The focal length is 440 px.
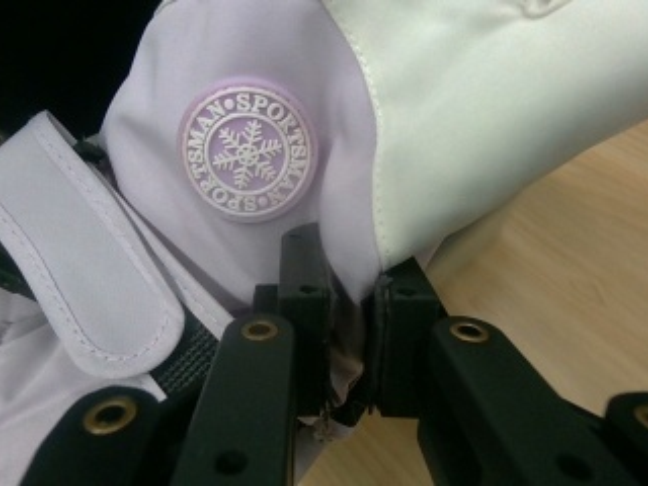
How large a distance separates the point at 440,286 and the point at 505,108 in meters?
0.223

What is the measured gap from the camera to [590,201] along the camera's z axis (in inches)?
12.50

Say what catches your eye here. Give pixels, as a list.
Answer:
- round snowflake badge [246,152]

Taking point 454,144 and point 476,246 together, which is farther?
point 476,246

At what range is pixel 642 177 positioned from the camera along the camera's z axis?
32.5 cm

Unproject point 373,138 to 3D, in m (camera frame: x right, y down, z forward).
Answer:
(0.009, -0.019, 0.080)

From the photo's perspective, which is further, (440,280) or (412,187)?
(440,280)

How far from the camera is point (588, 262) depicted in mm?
292

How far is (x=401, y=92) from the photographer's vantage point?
0.079 metres

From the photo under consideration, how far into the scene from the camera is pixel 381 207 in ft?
0.266

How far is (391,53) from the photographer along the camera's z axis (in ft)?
0.260

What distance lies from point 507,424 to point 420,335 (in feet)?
0.083

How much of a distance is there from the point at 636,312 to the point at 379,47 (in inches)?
10.62

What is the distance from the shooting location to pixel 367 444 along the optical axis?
24.2 centimetres

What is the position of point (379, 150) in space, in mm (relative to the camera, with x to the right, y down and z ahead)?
(10, -17, 80)

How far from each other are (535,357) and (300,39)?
0.243m

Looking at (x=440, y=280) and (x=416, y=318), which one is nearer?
(x=416, y=318)

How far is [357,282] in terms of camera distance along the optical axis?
85mm
